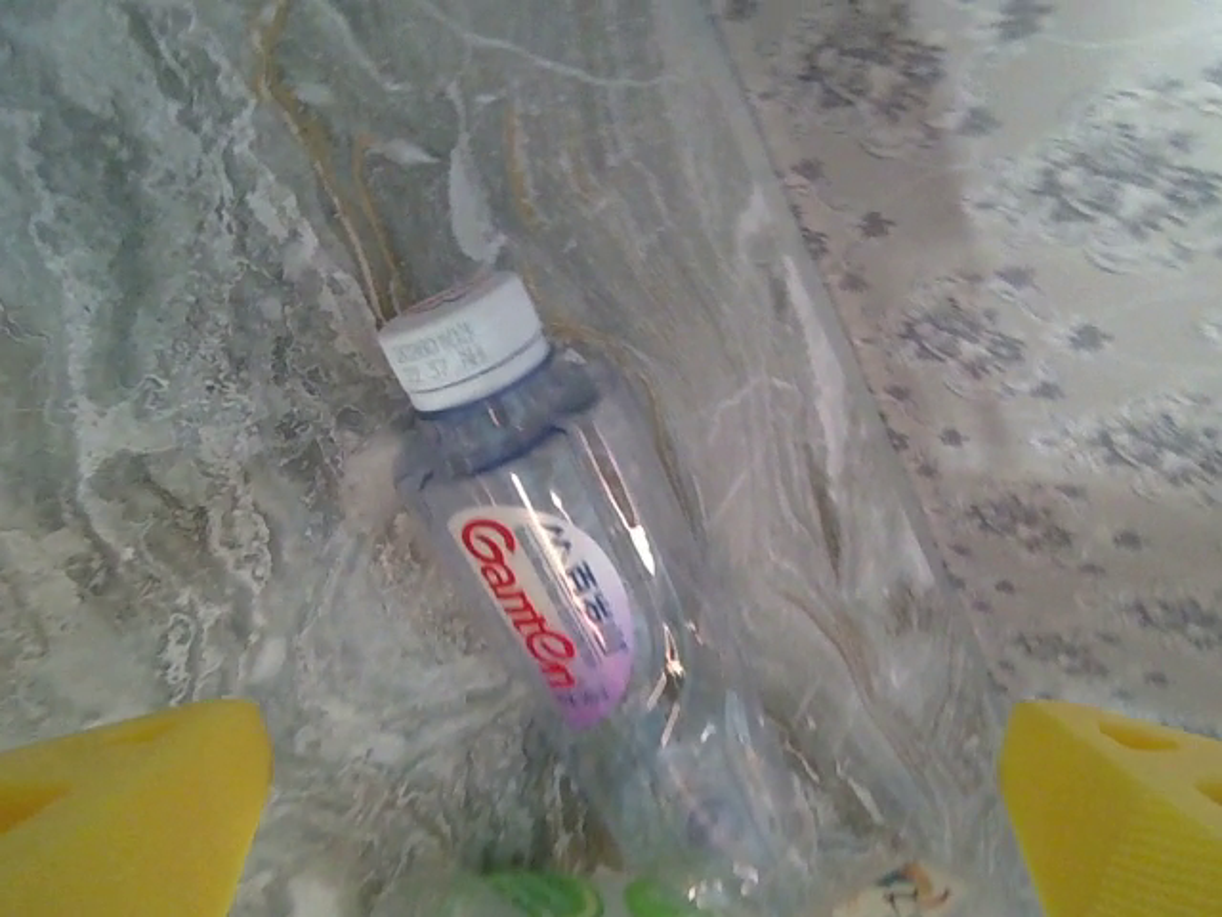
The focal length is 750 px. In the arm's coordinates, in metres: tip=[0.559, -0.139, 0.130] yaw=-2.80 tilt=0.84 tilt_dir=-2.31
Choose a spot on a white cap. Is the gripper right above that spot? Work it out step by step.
White cap: at (472, 339)
Where the gripper would land: (302, 587)
Error right in the picture ~ 0.018 m
Error up in the picture ~ 0.053 m
Picture right, in the arm's axes = (cos(yaw), sin(yaw)) = (cos(-2.80), sin(-2.80)) = (-0.942, -0.335)
Picture up, in the arm's axes = (-sin(yaw), cos(yaw)) = (0.335, -0.942)
Move = error right * picture right + error up * picture up = 0.018 * (-0.942, -0.335) + 0.053 * (0.335, -0.942) = (0.001, -0.056) m
New position = tip + move = (0.559, -0.139) + (0.001, -0.056) = (0.560, -0.195) m
Length of the move = sqrt(0.001**2 + (-0.056)**2) = 0.056 m
Lined up (within 0.02 m)? 0.056 >= 0.02, so no
